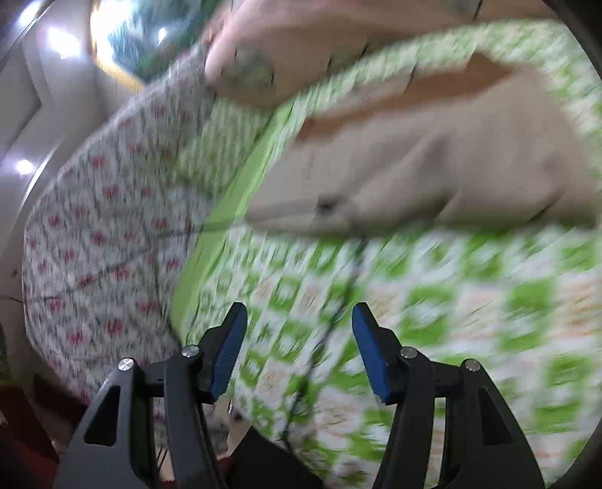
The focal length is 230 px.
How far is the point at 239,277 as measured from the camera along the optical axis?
332 mm

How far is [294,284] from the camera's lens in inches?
9.37

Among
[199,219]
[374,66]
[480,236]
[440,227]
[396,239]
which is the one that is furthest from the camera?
[199,219]

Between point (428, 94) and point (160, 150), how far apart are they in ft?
2.309

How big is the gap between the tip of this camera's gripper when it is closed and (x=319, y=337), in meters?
0.069

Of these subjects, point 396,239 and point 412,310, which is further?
point 396,239

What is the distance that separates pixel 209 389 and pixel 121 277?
0.588 meters

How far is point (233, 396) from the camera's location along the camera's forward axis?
21.5cm

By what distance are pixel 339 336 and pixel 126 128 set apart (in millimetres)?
772

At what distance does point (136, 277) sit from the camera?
50.3cm

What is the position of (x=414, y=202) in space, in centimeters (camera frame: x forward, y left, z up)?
(13.9, -7.7, 3.1)

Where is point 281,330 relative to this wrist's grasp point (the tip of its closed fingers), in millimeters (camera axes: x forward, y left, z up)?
(90, 18, -43)

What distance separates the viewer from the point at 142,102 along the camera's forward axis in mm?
501

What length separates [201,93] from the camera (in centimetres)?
62.7

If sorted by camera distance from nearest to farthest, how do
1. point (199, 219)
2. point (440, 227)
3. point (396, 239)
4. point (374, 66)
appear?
point (440, 227) → point (396, 239) → point (374, 66) → point (199, 219)

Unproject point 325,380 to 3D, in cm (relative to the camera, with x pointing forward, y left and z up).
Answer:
(15.9, -2.0, -10.1)

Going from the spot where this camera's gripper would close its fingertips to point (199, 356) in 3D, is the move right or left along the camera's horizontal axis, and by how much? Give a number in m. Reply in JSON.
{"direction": "left", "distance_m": 0.037}

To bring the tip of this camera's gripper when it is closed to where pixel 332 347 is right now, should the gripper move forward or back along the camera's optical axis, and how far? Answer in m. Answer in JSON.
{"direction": "forward", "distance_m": 0.043}

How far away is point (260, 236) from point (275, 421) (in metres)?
0.253

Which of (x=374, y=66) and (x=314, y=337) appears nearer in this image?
(x=314, y=337)

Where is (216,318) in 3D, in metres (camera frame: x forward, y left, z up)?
(0.322, 0.123, -0.102)

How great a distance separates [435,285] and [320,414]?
0.412 ft

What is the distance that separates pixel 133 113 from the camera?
491 mm

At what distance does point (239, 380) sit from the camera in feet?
0.730

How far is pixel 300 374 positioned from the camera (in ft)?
0.580

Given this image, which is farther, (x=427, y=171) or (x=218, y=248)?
(x=218, y=248)

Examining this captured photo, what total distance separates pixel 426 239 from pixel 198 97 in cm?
82.6
